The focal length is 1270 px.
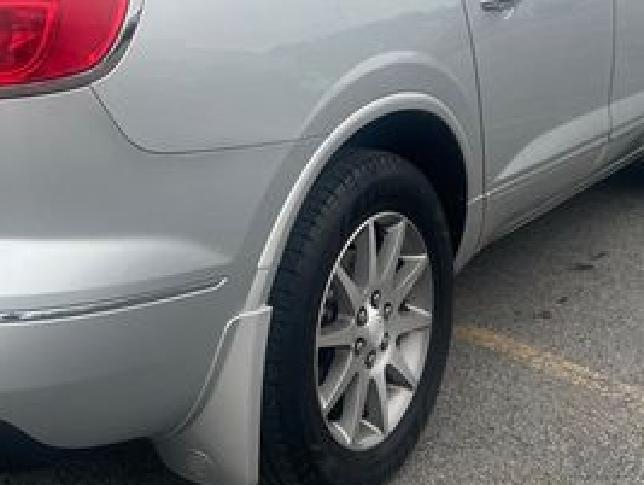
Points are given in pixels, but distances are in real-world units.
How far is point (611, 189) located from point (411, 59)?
2.85 meters

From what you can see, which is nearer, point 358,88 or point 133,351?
point 133,351

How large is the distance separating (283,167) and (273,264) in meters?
0.20

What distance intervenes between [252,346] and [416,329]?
2.42 feet

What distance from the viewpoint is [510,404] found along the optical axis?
363 centimetres

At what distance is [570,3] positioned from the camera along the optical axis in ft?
12.5

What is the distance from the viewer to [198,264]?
2.48m

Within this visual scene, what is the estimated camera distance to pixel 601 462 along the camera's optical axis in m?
3.32

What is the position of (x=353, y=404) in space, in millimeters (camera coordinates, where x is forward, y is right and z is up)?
(3045, 70, -379)

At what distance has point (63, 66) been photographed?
222 centimetres

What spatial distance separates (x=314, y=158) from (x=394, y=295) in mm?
574

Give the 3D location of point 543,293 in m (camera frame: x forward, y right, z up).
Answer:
(4.47, 0.75, -0.17)

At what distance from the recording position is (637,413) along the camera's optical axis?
358 centimetres

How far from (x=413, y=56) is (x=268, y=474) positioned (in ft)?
3.39

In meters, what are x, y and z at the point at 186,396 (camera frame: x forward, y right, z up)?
(2.57, -0.27, -0.31)

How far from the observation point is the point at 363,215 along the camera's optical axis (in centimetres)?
294

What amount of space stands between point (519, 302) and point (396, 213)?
55.1 inches

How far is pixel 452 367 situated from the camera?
3842mm

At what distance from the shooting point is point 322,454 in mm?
2890
